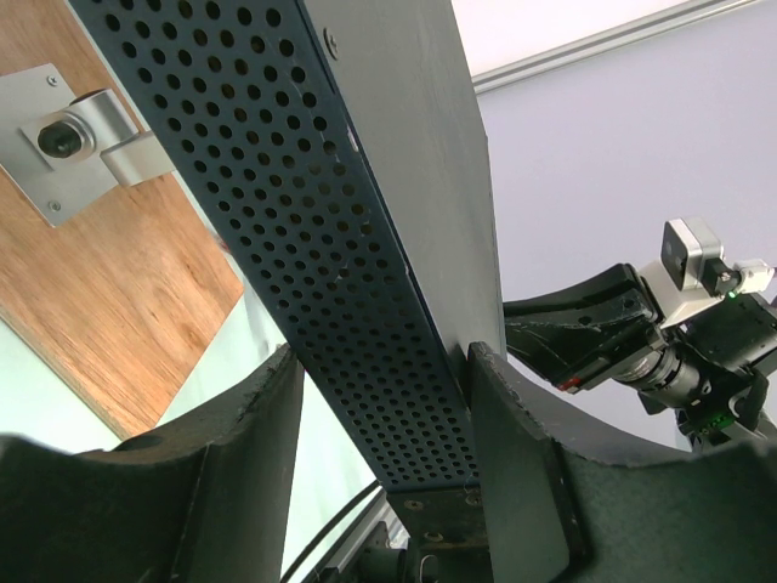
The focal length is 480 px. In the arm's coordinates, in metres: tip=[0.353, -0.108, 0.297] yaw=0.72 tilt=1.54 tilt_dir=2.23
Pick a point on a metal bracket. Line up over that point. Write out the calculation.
Metal bracket: pixel (73, 139)
Where the gripper would land: (386, 351)
Gap right in the image ≈ -0.023 m
Gap up in the image ≈ 0.203 m
Image right, in the arm's axes = (cos(yaw), sin(yaw)) = (cos(0.72), sin(0.72)) = (0.752, 0.659)
Image up, in the arm's axes = (-sin(yaw), cos(yaw)) = (-0.659, 0.752)
Move = gap right · image right + gap up · image up = -0.023 · (0.752, 0.659) + 0.203 · (-0.659, 0.752) = (-0.151, 0.137) m
Target = tip + move = (0.353, -0.108) + (-0.151, 0.137) = (0.202, 0.029) m
Length of the move = √((-0.151)² + 0.137²) = 0.204 m
Already lined up (within 0.02 m)? 0.204 ≥ 0.02, so no
